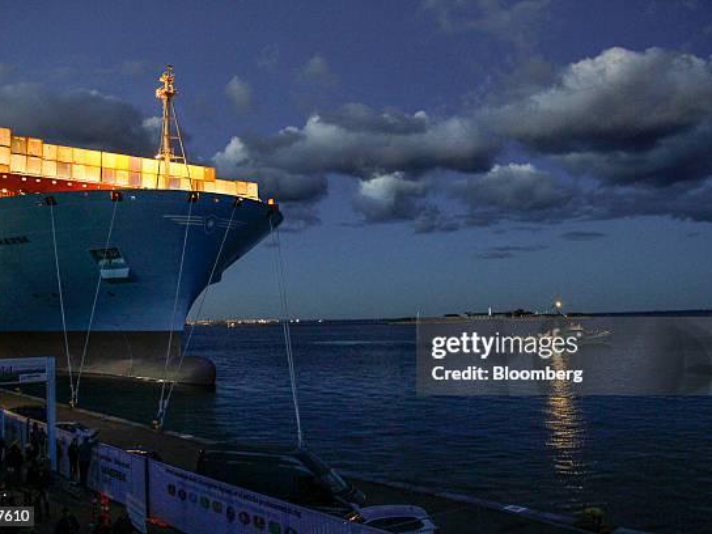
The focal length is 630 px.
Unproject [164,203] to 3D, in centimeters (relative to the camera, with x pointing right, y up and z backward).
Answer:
(-1360, 450, -4444)

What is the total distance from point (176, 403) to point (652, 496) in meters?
32.9

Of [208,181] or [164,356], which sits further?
[208,181]

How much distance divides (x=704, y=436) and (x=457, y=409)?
16539mm

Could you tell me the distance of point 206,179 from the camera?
2424 inches

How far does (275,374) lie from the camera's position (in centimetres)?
7390

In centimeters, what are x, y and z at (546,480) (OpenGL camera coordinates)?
(766, -861, -2551)

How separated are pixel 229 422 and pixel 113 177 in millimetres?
28961

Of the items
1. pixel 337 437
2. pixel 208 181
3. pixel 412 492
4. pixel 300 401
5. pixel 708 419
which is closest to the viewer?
pixel 412 492

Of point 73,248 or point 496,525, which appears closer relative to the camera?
point 496,525

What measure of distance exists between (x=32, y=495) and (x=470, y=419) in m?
31.4

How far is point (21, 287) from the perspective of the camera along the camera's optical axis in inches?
2006

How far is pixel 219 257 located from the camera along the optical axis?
50240 millimetres

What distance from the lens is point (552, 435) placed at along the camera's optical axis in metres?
36.6

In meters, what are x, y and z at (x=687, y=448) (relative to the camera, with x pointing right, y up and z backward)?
(17.07, -9.33, -32.77)

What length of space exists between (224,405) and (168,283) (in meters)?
10.3

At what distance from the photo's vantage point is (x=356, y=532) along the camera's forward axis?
33.6ft

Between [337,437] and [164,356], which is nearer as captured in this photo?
[337,437]

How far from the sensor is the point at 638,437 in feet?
118

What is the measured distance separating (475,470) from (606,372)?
195ft

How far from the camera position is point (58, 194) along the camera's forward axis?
43460 millimetres

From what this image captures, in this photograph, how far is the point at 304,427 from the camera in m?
39.0

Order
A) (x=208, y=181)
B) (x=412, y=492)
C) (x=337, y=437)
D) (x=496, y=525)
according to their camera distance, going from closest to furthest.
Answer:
1. (x=496, y=525)
2. (x=412, y=492)
3. (x=337, y=437)
4. (x=208, y=181)
